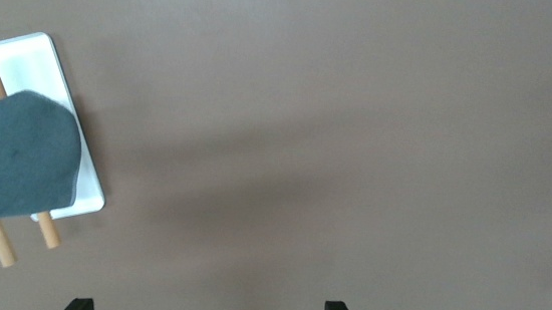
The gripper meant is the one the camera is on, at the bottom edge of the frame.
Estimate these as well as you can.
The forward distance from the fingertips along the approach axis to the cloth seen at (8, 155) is 24.0 centimeters.
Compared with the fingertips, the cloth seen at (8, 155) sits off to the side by 22.5 centimeters to the left.
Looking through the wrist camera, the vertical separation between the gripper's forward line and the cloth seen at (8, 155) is 4.7 centimeters up.
